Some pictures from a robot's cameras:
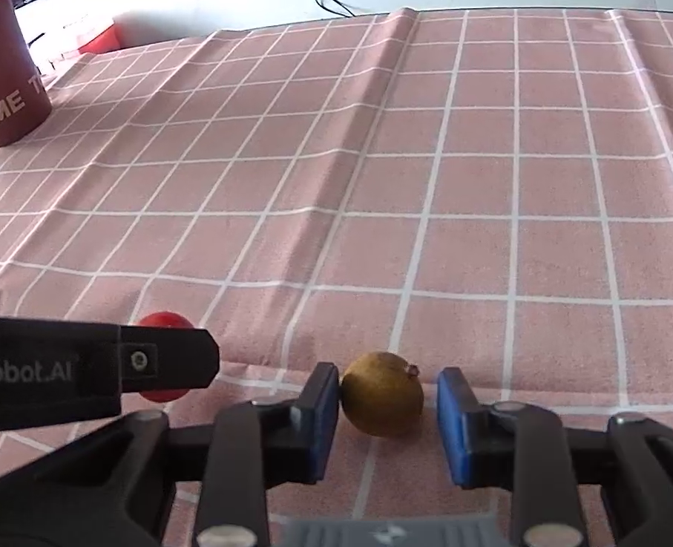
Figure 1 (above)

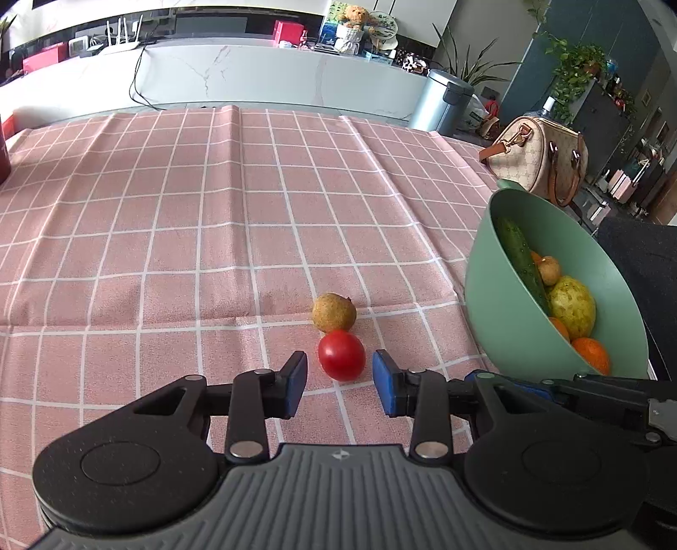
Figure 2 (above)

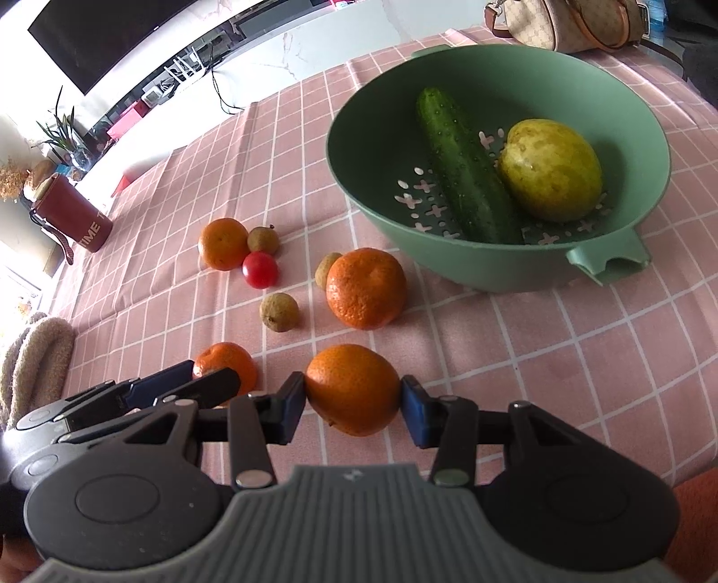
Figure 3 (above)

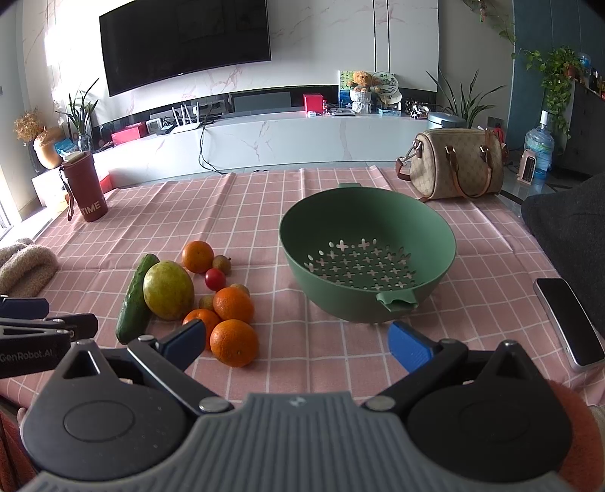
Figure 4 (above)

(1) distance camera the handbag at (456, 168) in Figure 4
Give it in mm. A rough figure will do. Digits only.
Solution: 447
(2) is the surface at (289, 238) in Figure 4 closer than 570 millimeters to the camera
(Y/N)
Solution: Y
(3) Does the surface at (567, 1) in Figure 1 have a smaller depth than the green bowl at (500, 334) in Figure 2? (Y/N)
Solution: N
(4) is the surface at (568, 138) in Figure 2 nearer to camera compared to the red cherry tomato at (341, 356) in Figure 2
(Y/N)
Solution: N
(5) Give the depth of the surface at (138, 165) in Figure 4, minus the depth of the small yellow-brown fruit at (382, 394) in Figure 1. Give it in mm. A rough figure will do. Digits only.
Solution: 1529
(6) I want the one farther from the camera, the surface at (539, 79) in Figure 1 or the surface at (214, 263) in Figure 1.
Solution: surface at (539, 79) in Figure 1
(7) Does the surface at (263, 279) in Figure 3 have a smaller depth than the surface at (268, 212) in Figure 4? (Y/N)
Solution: Y
